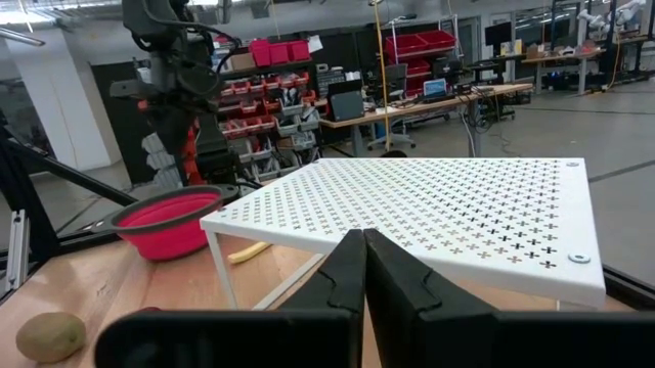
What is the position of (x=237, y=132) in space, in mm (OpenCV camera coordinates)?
(-644, -372, 2333)

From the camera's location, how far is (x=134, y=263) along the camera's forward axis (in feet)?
1.873

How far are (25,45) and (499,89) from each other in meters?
5.718

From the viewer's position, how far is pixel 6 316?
0.475 m

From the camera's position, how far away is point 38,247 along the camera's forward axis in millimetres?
630

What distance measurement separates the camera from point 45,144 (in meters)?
4.592

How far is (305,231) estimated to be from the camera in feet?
0.879

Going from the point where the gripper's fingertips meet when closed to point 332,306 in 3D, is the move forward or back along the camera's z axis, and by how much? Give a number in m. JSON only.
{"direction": "back", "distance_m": 0.051}

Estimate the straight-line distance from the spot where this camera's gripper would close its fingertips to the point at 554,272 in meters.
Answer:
0.128

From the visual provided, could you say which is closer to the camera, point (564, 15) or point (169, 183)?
point (169, 183)

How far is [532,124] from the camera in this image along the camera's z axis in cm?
440.5

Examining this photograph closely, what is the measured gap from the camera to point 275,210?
32.5 centimetres

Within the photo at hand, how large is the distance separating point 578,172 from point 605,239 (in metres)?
2.029

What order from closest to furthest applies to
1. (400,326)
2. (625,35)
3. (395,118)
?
(400,326)
(395,118)
(625,35)

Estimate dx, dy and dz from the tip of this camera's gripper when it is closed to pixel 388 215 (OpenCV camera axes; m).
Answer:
(0.038, 0.006, 0.163)

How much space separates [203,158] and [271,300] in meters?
0.394

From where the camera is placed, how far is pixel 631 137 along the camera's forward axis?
3273mm

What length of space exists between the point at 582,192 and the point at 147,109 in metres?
0.543

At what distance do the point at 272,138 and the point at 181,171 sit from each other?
815mm

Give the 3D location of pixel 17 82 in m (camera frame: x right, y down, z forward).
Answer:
(-4.151, -1.371, 4.360)

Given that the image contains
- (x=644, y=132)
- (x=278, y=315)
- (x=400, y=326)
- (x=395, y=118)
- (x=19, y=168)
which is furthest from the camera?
(x=644, y=132)

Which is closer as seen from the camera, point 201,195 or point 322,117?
point 201,195

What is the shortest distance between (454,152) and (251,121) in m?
2.262

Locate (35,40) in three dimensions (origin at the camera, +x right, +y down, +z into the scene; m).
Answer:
(-3.741, -1.843, 4.162)

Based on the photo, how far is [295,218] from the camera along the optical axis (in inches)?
11.68

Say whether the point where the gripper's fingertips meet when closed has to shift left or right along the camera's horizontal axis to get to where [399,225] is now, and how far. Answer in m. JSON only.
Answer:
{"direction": "right", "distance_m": 0.043}
